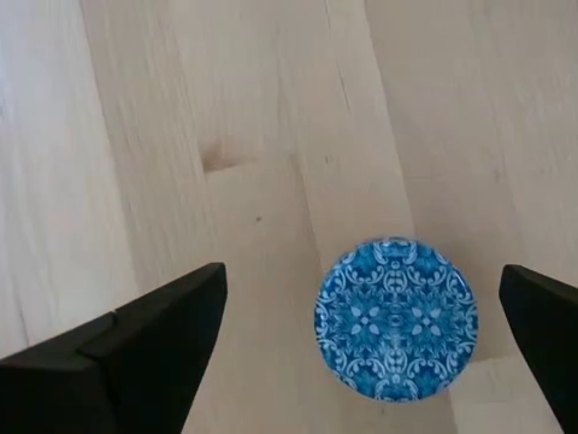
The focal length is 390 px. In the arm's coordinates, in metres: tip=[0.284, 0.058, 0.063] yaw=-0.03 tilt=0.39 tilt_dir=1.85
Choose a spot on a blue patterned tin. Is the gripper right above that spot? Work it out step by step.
Blue patterned tin: at (396, 316)
Where the gripper would land: (373, 268)
Offset right in the picture ≈ 0.009 m
Offset up in the picture ≈ -0.019 m
Picture right, in the arm's axes = (cos(yaw), sin(yaw)) = (cos(-0.03), sin(-0.03)) = (1.000, -0.030)
Picture up, in the arm's axes = (-sin(yaw), cos(yaw)) = (0.030, 1.000)
Move = offset right · picture right + offset up · picture up = 0.009 · (1.000, -0.030) + (-0.019) · (0.030, 1.000) = (0.008, -0.019) m
Goal = tip + move = (0.284, 0.058) + (0.008, -0.019) = (0.292, 0.039) m
Length of the move = √(0.008² + (-0.019)²) = 0.021 m
Lined up (within 0.02 m)? 0.021 ≥ 0.02, so no
